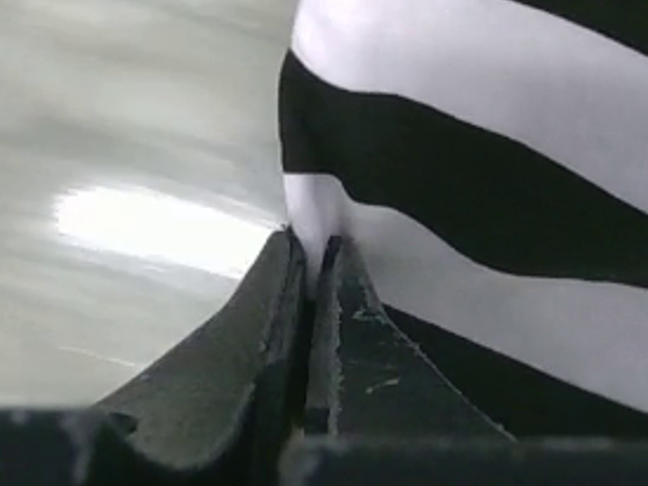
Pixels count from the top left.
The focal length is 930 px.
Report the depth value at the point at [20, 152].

Looks like 162 mm.

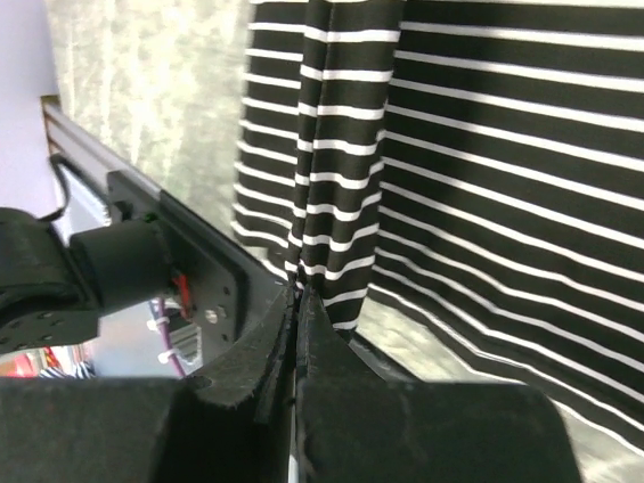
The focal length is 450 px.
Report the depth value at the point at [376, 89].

Looks like 137 mm.

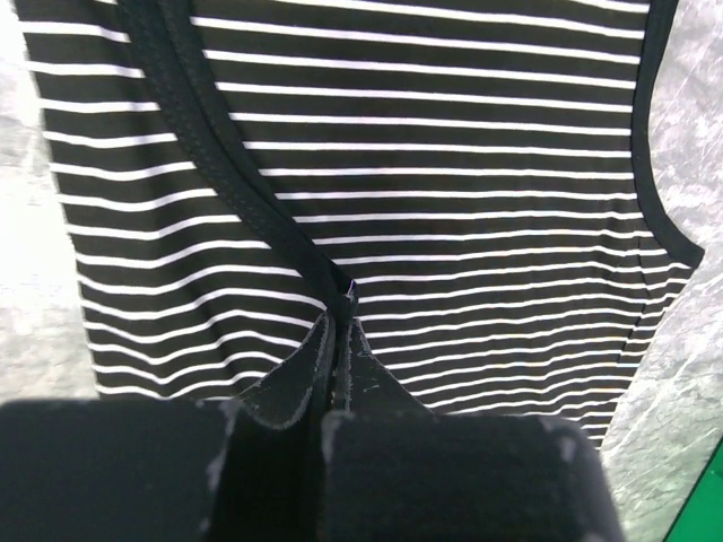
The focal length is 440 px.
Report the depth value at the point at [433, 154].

Looks like 180 mm.

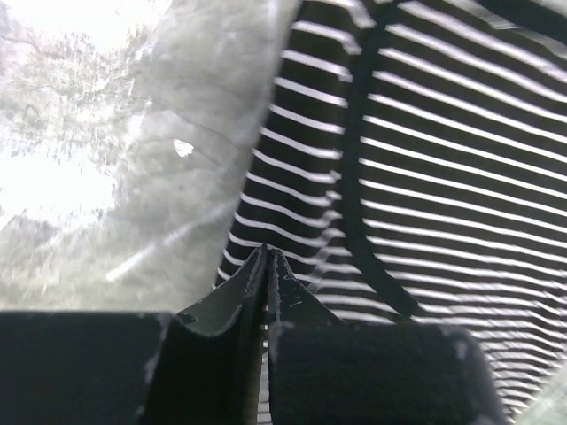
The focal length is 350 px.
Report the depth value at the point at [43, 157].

Looks like 122 mm.

